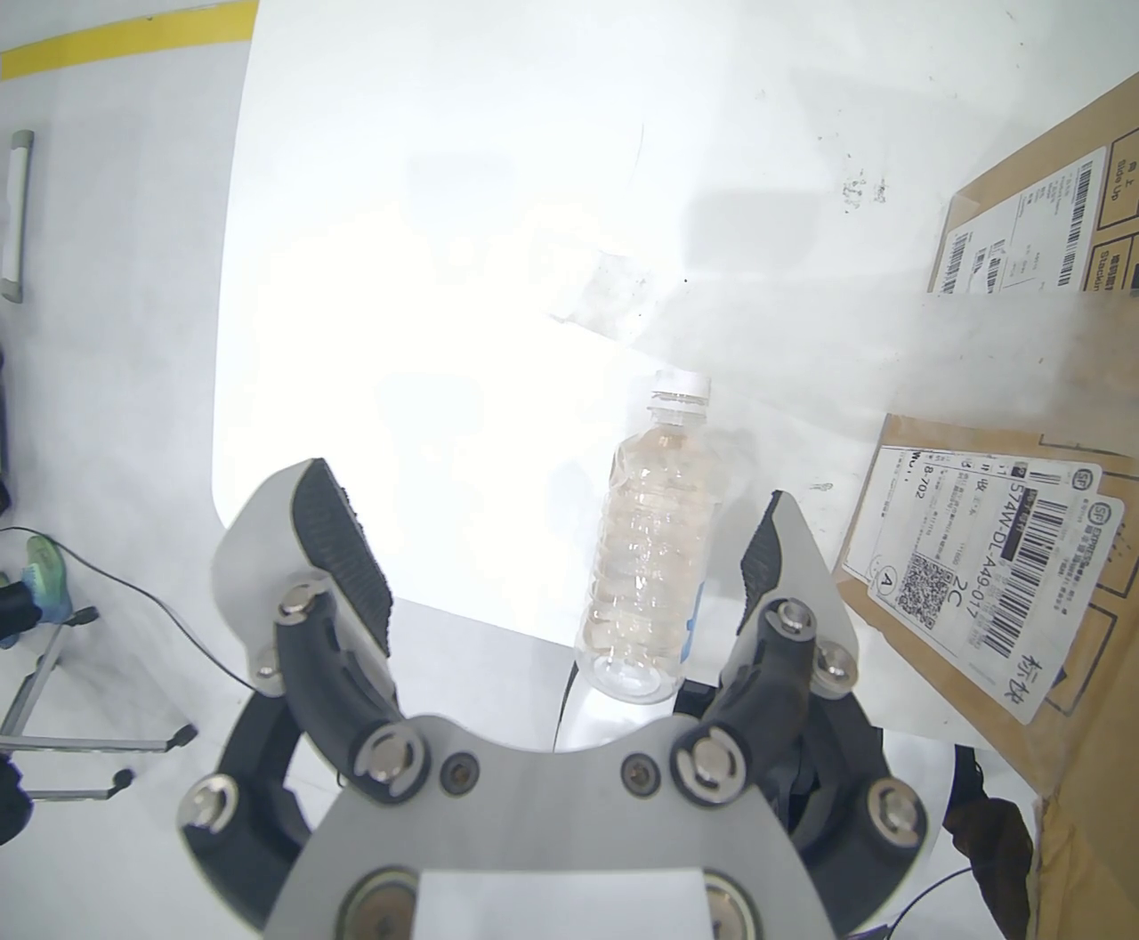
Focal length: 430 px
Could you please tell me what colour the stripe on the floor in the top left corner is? Yellow
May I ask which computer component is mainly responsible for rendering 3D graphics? The graphics processing unit (GPU)
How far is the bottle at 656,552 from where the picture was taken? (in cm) about 22.0 centimeters
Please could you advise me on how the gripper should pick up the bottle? Close the fingers gently around the middle of its body, using light force so that the thin plastic isn't crushed.
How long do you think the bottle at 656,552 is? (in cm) about 17.9 centimeters
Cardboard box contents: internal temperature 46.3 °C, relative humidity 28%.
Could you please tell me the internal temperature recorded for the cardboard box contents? The recorded internal temperature is 46.3 °C.
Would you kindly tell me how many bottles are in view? There is one bottle.
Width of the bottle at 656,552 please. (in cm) about 6.0 centimeters
